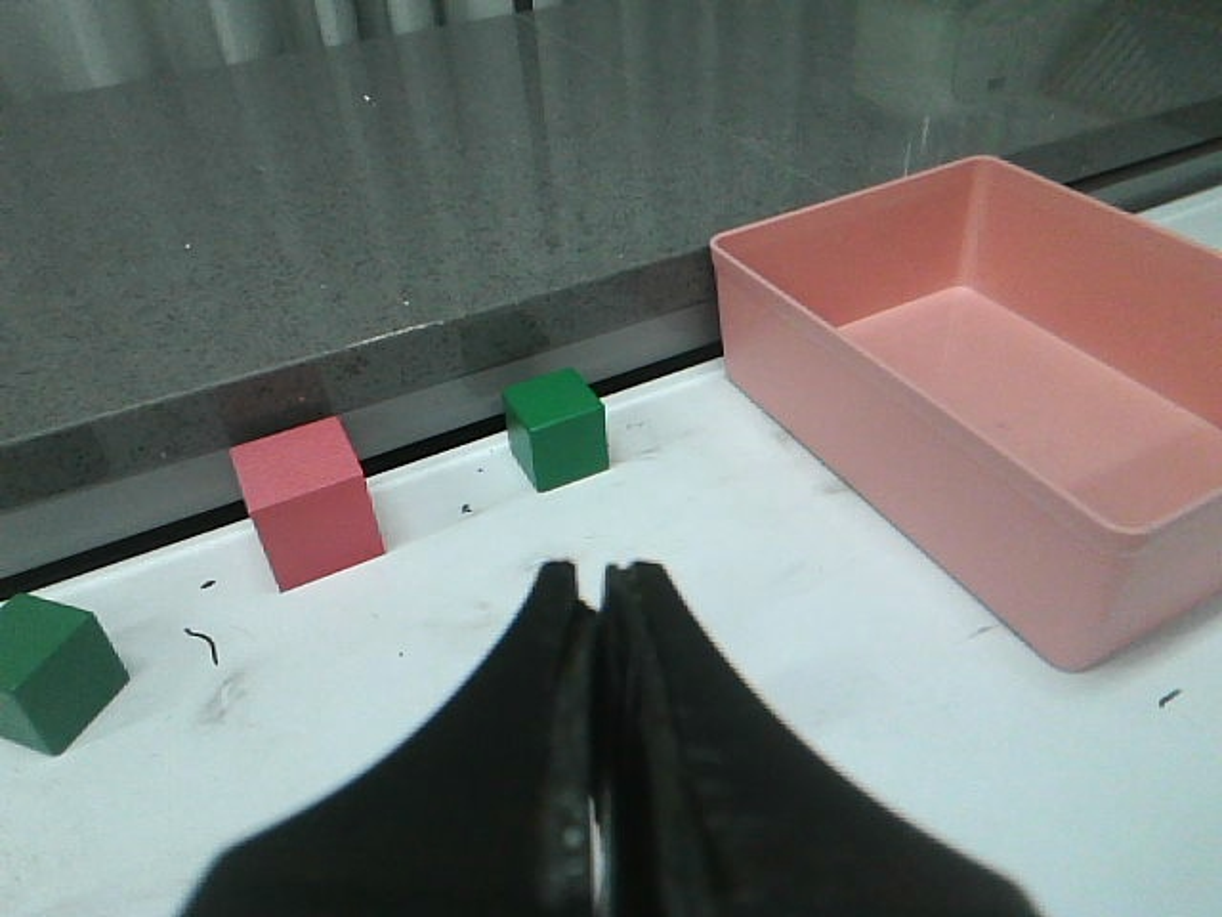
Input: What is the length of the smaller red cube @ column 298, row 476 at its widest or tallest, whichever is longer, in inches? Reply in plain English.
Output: Taking its longest dimension, the smaller red cube @ column 298, row 476 measures about 3.2 inches.
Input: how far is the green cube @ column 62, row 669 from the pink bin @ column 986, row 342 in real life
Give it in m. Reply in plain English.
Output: The distance of the pink bin @ column 986, row 342 from the green cube @ column 62, row 669 is about 0.589 metres.
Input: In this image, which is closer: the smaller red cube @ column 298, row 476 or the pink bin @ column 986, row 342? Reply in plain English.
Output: Between the smaller red cube @ column 298, row 476 and the pink bin @ column 986, row 342, the one closer to the camera is the smaller red cube.
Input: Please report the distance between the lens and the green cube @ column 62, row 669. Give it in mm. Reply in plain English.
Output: The camera sees the green cube @ column 62, row 669 at a depth of 431 millimetres.
